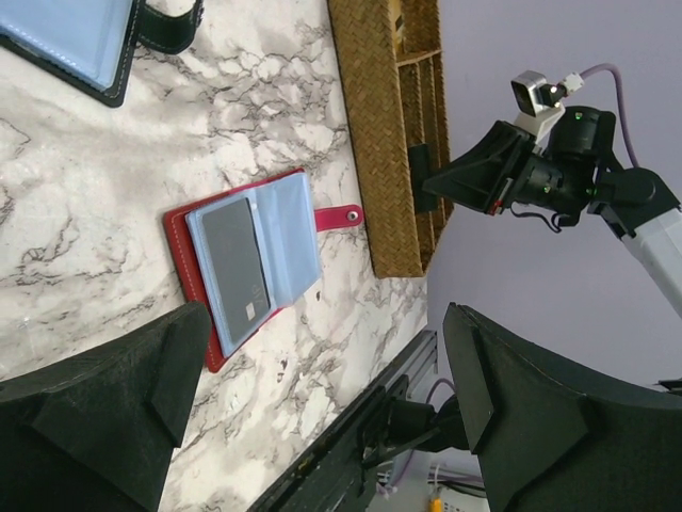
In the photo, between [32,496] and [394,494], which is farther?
[394,494]

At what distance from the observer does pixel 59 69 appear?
0.573 feet

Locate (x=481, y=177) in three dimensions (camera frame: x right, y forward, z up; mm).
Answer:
(156, 478, 96)

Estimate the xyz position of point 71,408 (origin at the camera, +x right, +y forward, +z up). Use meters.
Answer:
(-0.050, 0.076, -0.027)

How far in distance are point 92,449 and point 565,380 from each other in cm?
9.3

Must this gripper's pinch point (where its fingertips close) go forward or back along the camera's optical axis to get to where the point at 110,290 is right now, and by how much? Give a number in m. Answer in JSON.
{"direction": "forward", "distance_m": 0.054}

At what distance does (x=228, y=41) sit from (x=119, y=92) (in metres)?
0.10

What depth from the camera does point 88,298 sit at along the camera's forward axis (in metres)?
0.19

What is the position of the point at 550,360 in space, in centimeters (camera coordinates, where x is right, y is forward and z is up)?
(4.6, 9.2, -2.2)

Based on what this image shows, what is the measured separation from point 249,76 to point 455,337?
24.9 centimetres

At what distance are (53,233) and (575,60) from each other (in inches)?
31.82

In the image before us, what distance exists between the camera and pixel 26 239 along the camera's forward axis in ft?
0.55

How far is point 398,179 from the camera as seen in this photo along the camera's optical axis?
46.3cm

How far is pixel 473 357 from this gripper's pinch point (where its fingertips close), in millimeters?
53

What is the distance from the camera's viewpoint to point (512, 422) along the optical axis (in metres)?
0.09

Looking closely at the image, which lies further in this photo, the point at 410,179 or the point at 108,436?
the point at 410,179

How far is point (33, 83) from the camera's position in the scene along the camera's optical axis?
0.557 ft

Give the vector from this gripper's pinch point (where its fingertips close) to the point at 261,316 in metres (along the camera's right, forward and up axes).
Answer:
(-0.054, 0.155, -0.021)

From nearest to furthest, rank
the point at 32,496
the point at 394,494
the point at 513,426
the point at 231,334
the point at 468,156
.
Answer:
1. the point at 32,496
2. the point at 513,426
3. the point at 231,334
4. the point at 468,156
5. the point at 394,494

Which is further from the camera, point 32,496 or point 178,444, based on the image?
point 178,444

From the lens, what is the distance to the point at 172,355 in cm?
11.8

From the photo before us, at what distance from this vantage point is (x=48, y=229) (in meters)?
0.18

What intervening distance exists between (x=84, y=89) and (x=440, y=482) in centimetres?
93.1

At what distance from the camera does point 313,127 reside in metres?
0.39

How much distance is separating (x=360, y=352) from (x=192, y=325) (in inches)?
15.34

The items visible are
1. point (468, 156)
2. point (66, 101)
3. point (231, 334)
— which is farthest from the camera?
point (468, 156)

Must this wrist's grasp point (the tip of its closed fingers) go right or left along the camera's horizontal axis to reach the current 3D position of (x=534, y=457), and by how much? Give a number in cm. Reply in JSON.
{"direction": "right", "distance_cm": 4.4}
